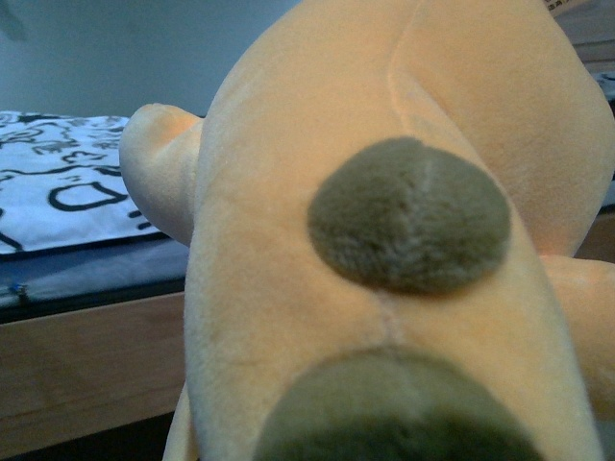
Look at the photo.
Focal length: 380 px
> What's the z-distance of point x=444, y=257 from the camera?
6.5 cm.
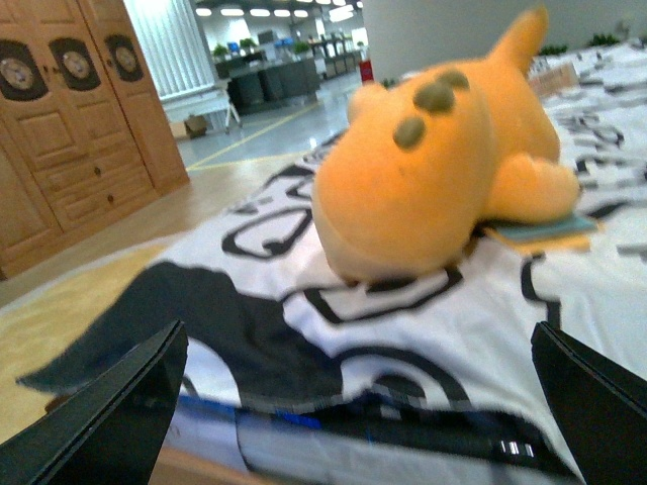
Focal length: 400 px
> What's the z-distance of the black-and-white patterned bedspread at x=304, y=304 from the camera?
25.6 cm.
